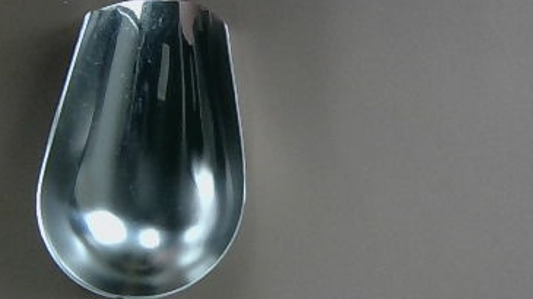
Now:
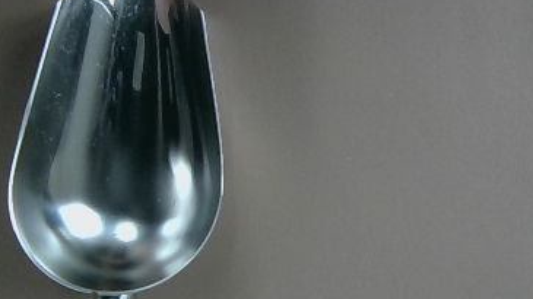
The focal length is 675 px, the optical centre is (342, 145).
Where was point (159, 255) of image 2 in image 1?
[182, 262]
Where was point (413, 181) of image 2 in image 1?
[429, 191]
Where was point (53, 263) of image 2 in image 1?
[79, 268]
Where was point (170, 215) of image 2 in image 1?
[192, 222]
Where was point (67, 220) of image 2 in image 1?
[92, 227]
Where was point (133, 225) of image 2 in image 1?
[156, 232]
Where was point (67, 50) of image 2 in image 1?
[94, 61]
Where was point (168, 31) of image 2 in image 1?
[192, 43]
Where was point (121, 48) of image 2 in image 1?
[147, 60]
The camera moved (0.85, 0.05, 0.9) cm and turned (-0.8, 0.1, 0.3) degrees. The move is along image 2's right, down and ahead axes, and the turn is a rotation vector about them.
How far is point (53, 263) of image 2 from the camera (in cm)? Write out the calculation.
Same point in image 1: (79, 268)
Lens distortion: small
With the camera's turn undone = (79, 268) rotated by (0.8, -0.1, -0.3) degrees = (79, 260)
Disparity in x = 79 − 53 = 26 px
Pixels from centre = 79 − 342 = -263 px
Depth = (focal length × move right − pixels from centre × move ahead) ÷ disparity = (675 × 0.85 − (-263) × 0.9) ÷ 26 = (573.75 − (-236.7)) ÷ 26 = 810.45 ÷ 26 = 31.2 cm
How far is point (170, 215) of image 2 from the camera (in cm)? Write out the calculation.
Same point in image 1: (192, 222)
Lens distortion: small
With the camera's turn undone = (192, 222) rotated by (0.8, -0.1, -0.3) degrees = (191, 213)
Disparity in x = 191 − 170 = 21 px
Pixels from centre = 191 − 342 = -151 px
Depth = (focal length × move right − pixels from centre × move ahead) ÷ disparity = (675 × 0.85 − (-151) × 0.9) ÷ 21 = (573.75 − (-135.9)) ÷ 21 = 709.65 ÷ 21 = 33.8 cm
